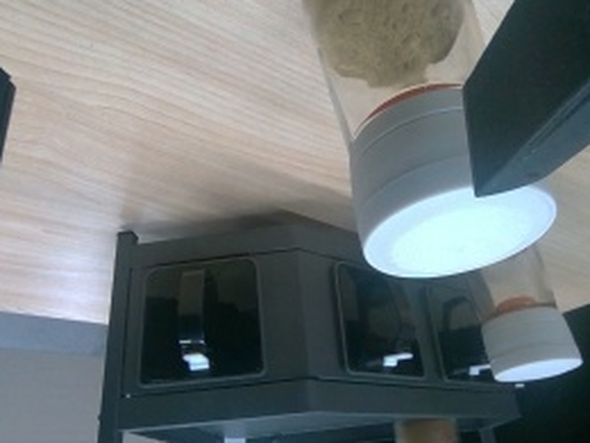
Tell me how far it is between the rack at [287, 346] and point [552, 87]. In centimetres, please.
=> 28.4
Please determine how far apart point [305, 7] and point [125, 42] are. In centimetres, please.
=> 9.0
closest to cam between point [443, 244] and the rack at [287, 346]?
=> point [443, 244]
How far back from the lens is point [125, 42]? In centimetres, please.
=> 23.7
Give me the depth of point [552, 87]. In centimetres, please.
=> 6.5
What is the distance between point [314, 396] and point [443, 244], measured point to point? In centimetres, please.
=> 19.4
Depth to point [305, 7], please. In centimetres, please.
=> 21.2
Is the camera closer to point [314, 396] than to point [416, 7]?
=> no
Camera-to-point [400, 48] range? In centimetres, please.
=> 16.0
